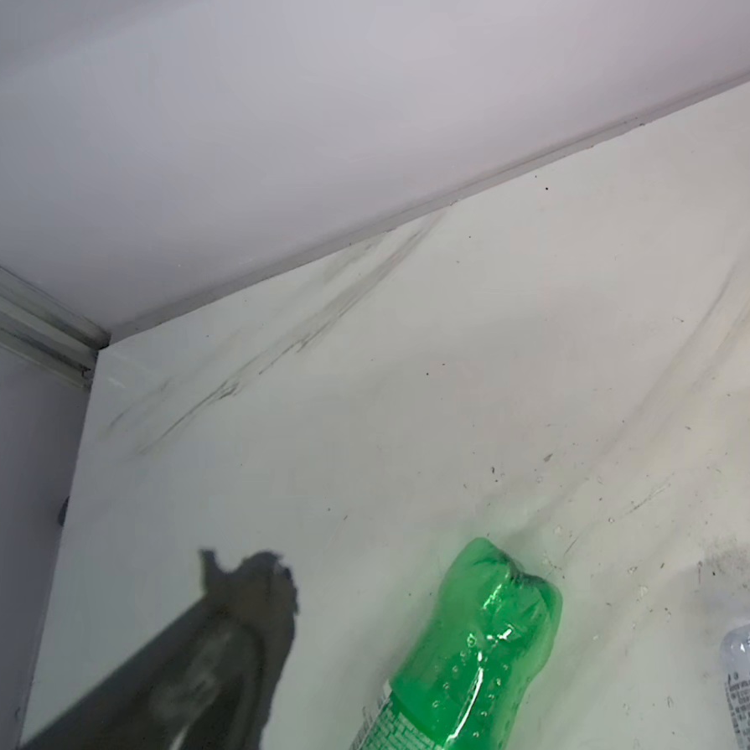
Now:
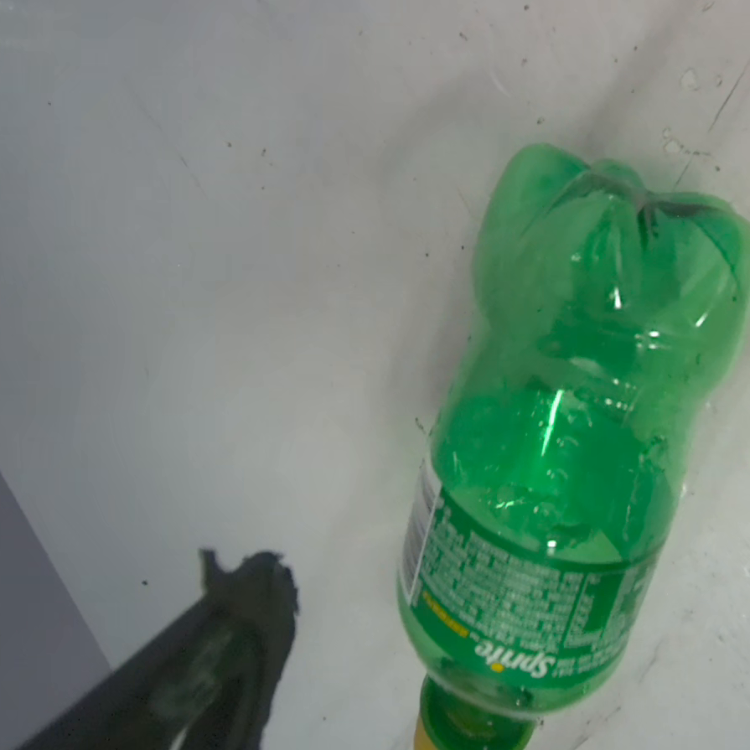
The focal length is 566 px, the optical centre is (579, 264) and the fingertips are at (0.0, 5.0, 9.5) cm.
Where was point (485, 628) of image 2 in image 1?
out of view
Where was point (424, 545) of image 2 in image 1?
[369, 729]
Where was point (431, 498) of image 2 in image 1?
[383, 700]
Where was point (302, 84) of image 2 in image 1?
[381, 487]
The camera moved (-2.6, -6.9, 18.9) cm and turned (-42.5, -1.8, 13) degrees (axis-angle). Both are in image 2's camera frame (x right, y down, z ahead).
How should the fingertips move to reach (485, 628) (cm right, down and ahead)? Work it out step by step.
Match in image 1: out of view, so can't triangulate
Depth ~ 11.7 cm
Right of the camera ~ -1.9 cm
Down from the camera ~ 7.1 cm
From the fingertips = (right, down, depth) - fingertips = (-1.9, 7.1, 11.7) - (0.0, 5.0, 9.5) = (-1.9, 2.1, 2.2) cm
Would closing now pinch that exact spot? no
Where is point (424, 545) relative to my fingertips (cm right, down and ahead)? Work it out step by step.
Match in image 1: (369, 729)
Lens distortion: small, but non-square pixels can throw off triangulation
Depth ~ 12.5 cm
Right of the camera ~ -3.4 cm
Down from the camera ~ 5.8 cm
From the fingertips = (right, down, depth) - fingertips = (-3.4, 5.8, 12.5) - (0.0, 5.0, 9.5) = (-3.4, 0.8, 3.0) cm
Would closing now pinch that exact spot? no
